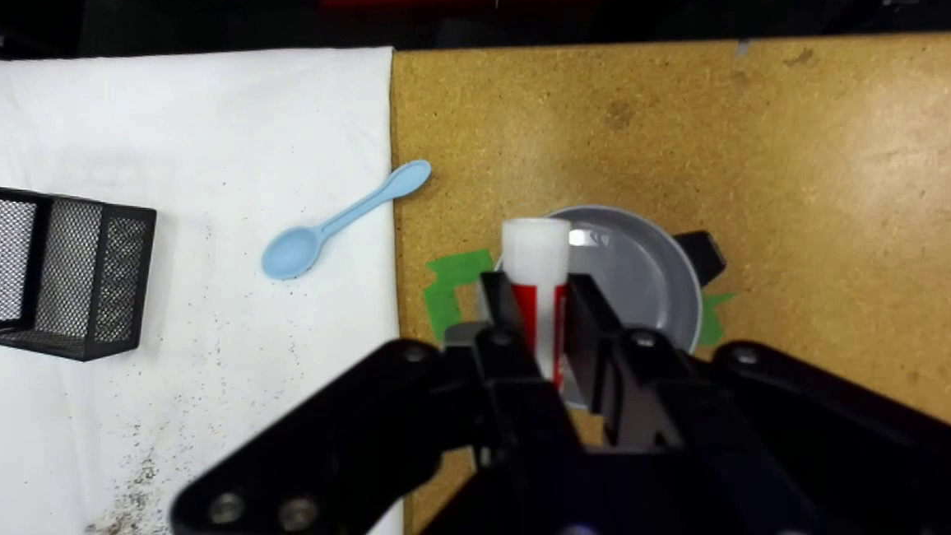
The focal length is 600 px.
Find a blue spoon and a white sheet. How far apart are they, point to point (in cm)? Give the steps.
Blue spoon: pixel (290, 253), depth: about 44.6 cm
White sheet: pixel (224, 138), depth: about 46.1 cm
Offset across the image: about 10.3 cm
Depth offset = 46.1 - 44.6 = 1.5 cm
Straight-line distance = sqrt(offset across the image^2 + depth offset^2) = sqrt(10.3^2 + 1.5^2) = 10.4 cm
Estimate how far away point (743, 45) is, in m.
0.403
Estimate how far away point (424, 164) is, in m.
0.417
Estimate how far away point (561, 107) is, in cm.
42.1
